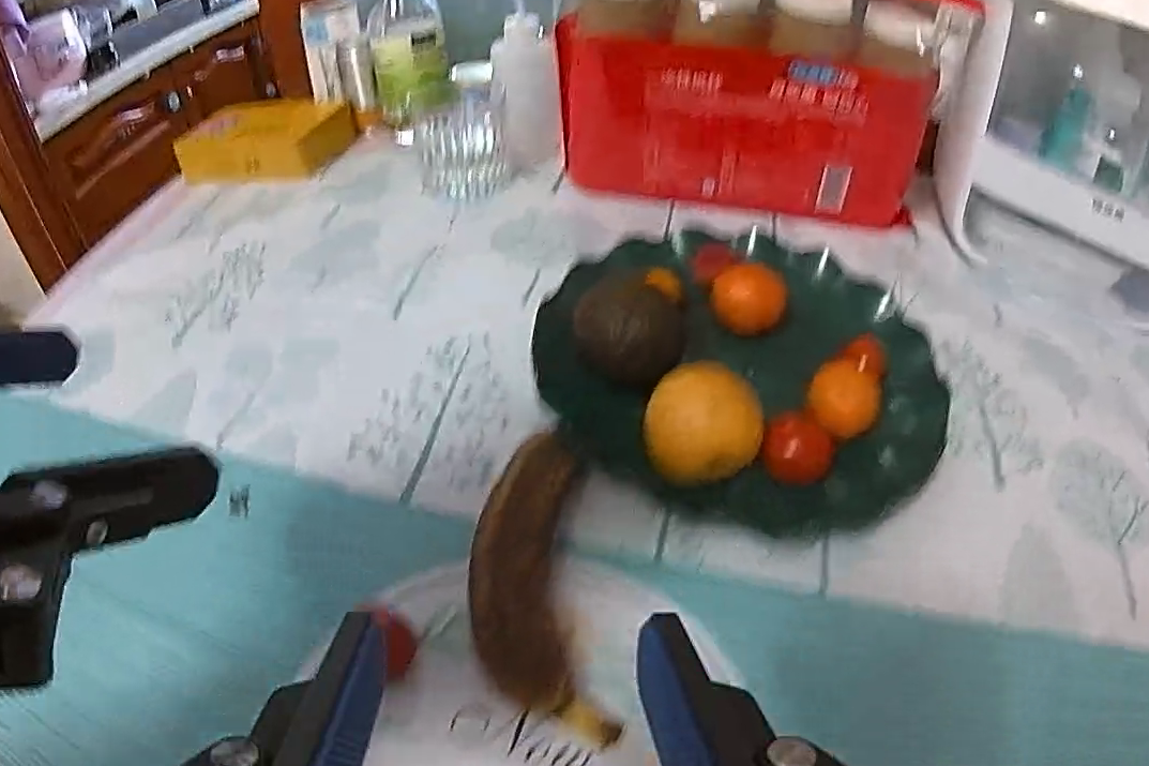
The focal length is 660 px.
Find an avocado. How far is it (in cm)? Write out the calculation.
Location: (629, 332)
Edges: (597, 371), (660, 292)
Span in the image = sqrt((660 - 597)**2 + (371 - 292)**2) = 101 px
Actual span ~ 5.2 cm
Distance = focal length * actual span / span in the image = 660 * 5.2 / 101 = 34.0 cm
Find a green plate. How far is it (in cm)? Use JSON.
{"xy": [885, 467], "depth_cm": 29.1}
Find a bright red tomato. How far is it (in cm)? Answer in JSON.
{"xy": [796, 448], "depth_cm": 29.3}
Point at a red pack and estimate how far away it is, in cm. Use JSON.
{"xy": [730, 71], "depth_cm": 37.7}
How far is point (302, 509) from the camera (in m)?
0.326
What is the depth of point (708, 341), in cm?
37.3
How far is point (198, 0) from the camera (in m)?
1.325
